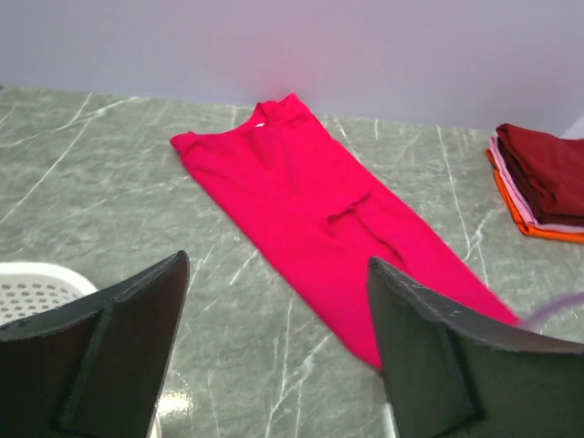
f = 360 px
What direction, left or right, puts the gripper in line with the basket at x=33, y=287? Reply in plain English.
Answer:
From the hand's current position, the basket at x=33, y=287 is to the left.
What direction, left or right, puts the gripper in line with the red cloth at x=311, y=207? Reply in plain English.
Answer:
From the hand's current position, the red cloth at x=311, y=207 is to the right.
